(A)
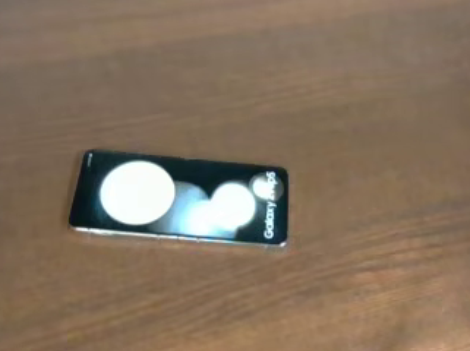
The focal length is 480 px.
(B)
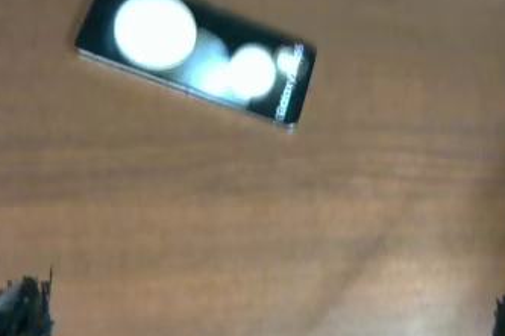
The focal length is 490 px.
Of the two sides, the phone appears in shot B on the left.
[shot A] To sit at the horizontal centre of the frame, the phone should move right.
